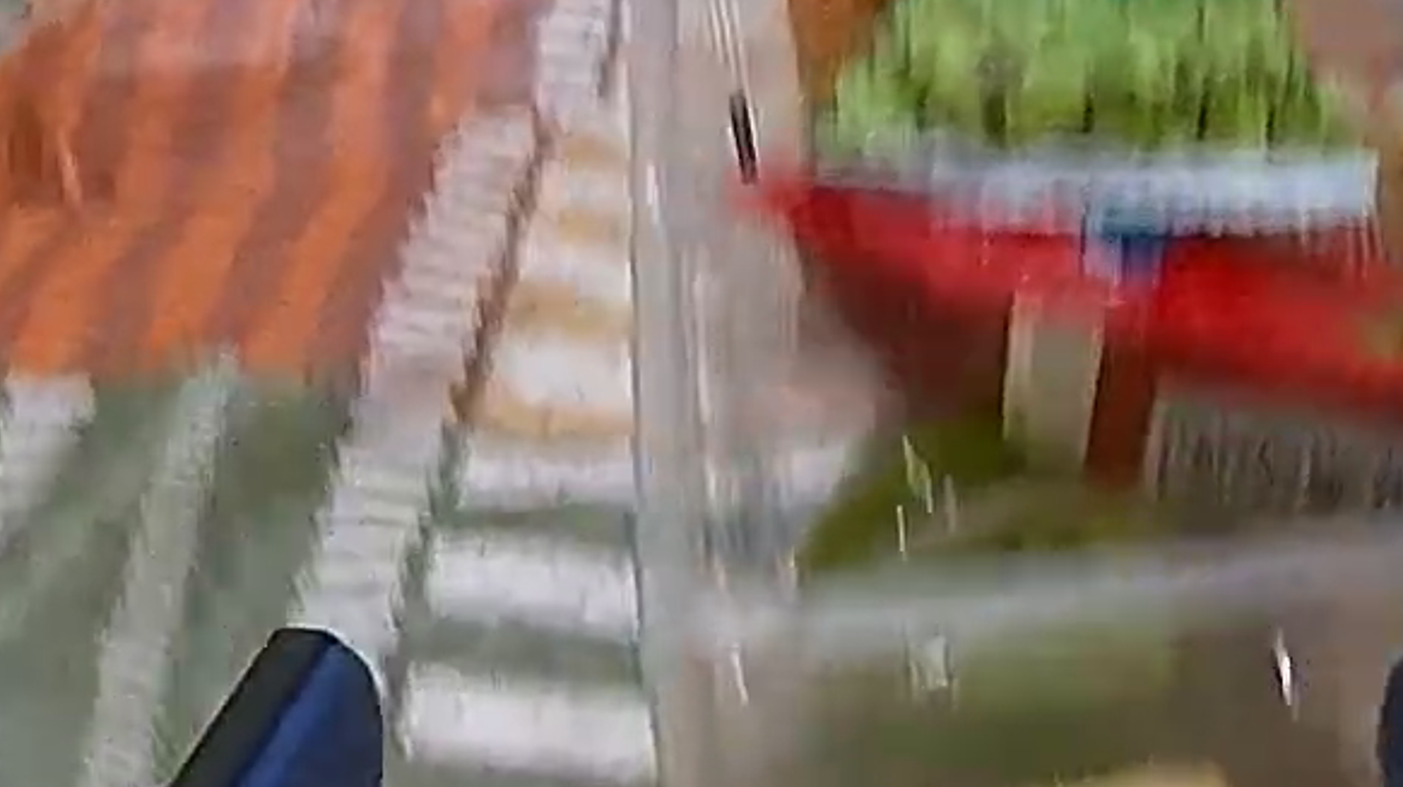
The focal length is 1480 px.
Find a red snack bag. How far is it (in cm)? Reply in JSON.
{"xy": [1211, 369], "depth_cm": 14.8}
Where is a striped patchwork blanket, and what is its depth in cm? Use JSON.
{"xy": [222, 316], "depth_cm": 23.9}
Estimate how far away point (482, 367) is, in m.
0.247
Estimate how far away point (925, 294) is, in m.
0.150
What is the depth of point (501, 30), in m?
0.323
